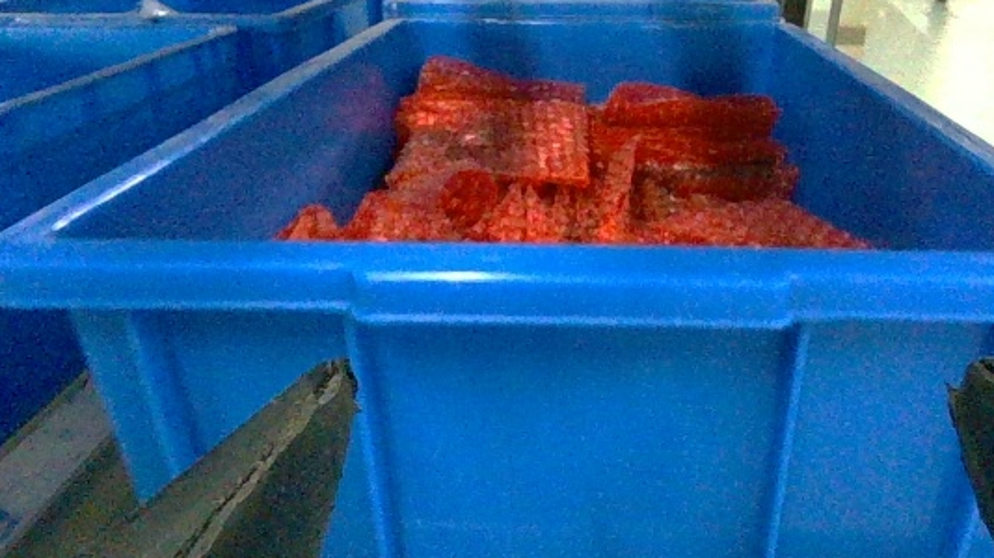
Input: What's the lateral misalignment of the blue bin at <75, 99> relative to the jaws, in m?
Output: left: 0.305 meters
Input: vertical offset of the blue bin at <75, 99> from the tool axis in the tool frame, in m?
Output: down: 0.085 meters
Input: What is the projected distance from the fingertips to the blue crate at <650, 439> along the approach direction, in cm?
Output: 9.4 centimeters
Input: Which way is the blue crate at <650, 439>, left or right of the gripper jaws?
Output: right
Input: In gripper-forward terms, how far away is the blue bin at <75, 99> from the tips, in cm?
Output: 31.9 centimeters
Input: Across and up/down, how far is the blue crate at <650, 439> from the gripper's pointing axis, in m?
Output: right: 0.011 meters and down: 0.111 meters
